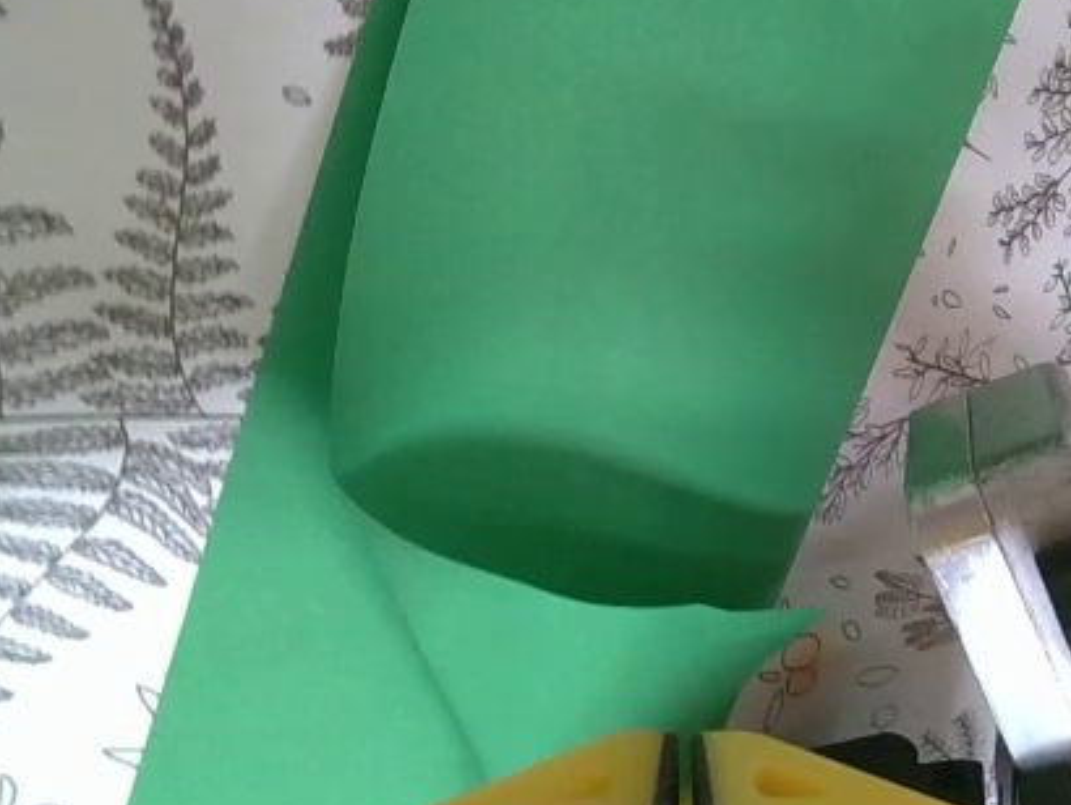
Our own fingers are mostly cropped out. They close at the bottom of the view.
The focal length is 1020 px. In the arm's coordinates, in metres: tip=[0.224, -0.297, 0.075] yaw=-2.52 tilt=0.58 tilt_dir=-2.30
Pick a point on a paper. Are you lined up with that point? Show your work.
Paper: at (609, 244)
Where the gripper would land: (446, 527)
Gap right in the image ≈ 0.027 m
Gap up in the image ≈ 0.037 m
Image right, in the arm's axes = (cos(yaw), sin(yaw)) = (cos(-2.52), sin(-2.52)) = (-0.813, -0.582)
Image up, in the arm's axes = (-sin(yaw), cos(yaw)) = (0.582, -0.813)
Move = gap right × image right + gap up × image up = 0.027 × (-0.813, -0.582) + 0.037 × (0.582, -0.813) = (0.000, -0.046) m
New position = tip + move = (0.224, -0.297) + (0.000, -0.046) = (0.224, -0.343) m
Length of the move = √(0.000² + (-0.046)²) = 0.046 m
Lined up (within 0.02 m)? 0.046 ≥ 0.02, so no
